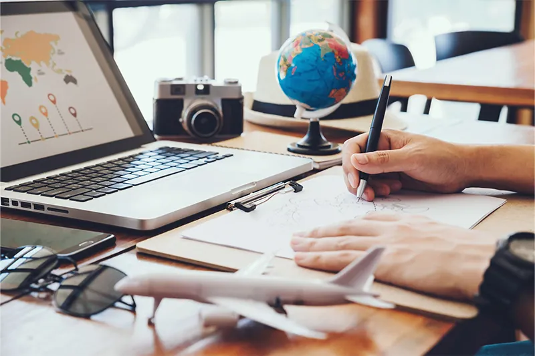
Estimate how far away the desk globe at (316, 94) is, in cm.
117.2
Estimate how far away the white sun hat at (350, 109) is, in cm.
149.5
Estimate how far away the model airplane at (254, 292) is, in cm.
53.8
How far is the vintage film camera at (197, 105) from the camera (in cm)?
131.7
